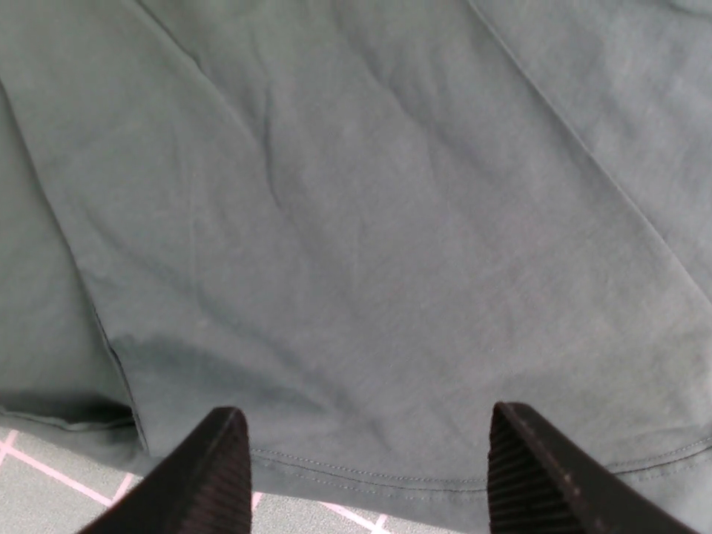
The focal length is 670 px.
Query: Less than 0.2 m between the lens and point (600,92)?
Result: No
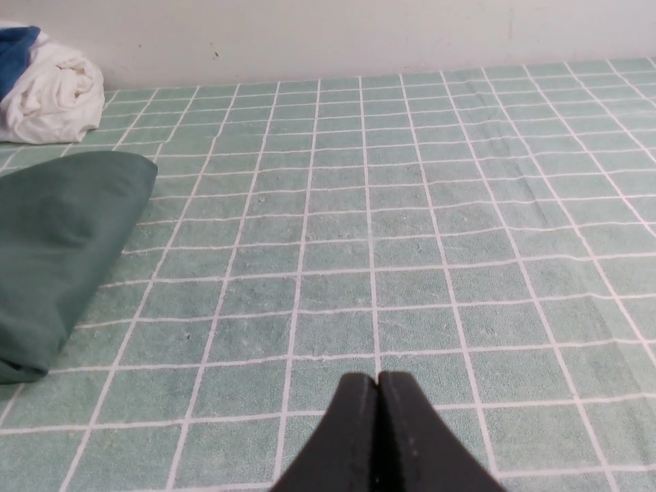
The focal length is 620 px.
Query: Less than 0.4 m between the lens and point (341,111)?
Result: No
